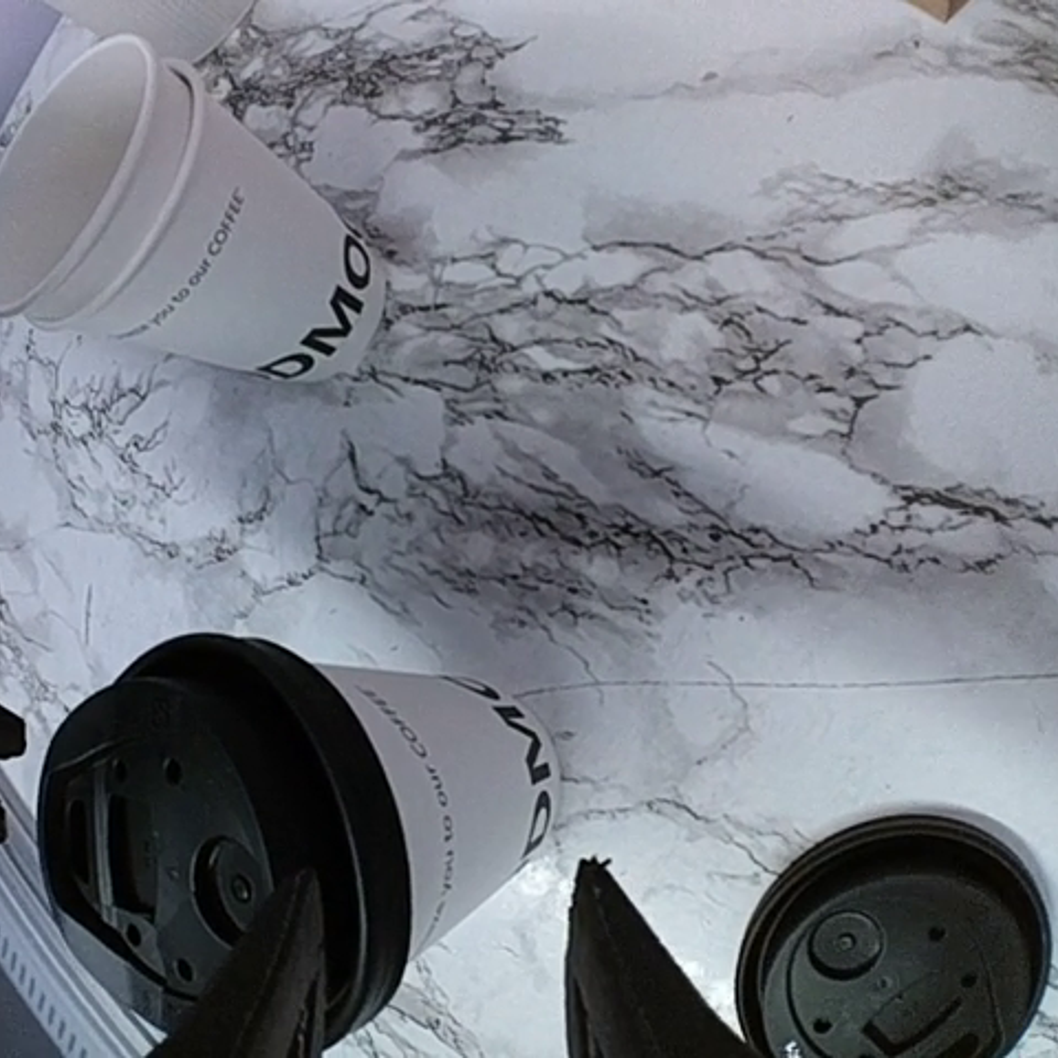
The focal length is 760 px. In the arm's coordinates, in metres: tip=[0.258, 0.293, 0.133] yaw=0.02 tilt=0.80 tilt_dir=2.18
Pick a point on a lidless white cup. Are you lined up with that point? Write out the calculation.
Lidless white cup: pixel (175, 225)
Where the gripper would land if lowered straight down: (660, 777)
Gap right in the image ≈ -0.086 m
Gap up in the image ≈ 0.141 m
Image right, in the arm's axes = (cos(yaw), sin(yaw)) = (cos(0.02), sin(0.02)) = (1.000, 0.020)
Image up, in the arm's axes = (-sin(yaw), cos(yaw)) = (-0.020, 1.000)
Move = gap right * image right + gap up * image up = -0.086 * (1.000, 0.020) + 0.141 * (-0.020, 1.000) = (-0.089, 0.139) m
Target = tip + move = (0.258, 0.293) + (-0.089, 0.139) = (0.169, 0.432) m
Distance to move = sqrt((-0.089)^2 + 0.139^2) = 0.165 m
Lined up (within 0.02 m)? 0.165 >= 0.02, so no
